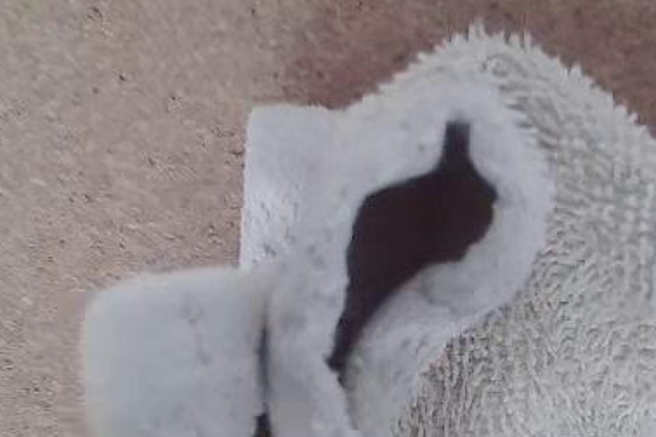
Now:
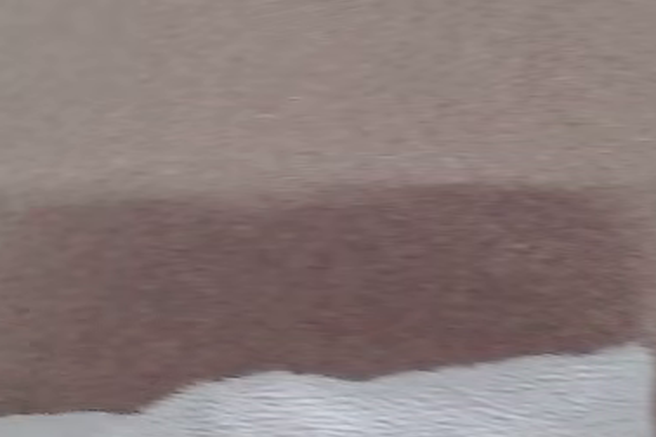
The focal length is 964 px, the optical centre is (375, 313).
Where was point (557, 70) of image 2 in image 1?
out of view
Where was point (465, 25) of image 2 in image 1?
out of view
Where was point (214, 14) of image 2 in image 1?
out of view
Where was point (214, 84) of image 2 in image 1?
out of view
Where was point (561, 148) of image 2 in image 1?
out of view
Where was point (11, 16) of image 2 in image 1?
out of view
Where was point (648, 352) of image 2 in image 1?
out of view
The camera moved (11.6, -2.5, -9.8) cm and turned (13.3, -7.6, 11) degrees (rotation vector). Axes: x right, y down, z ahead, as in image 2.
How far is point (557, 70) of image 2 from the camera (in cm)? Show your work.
Same point in image 1: out of view, so can't triangulate
Depth ≈ 24.9 cm
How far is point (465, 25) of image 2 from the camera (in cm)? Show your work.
Same point in image 1: out of view, so can't triangulate
Depth ≈ 25.2 cm
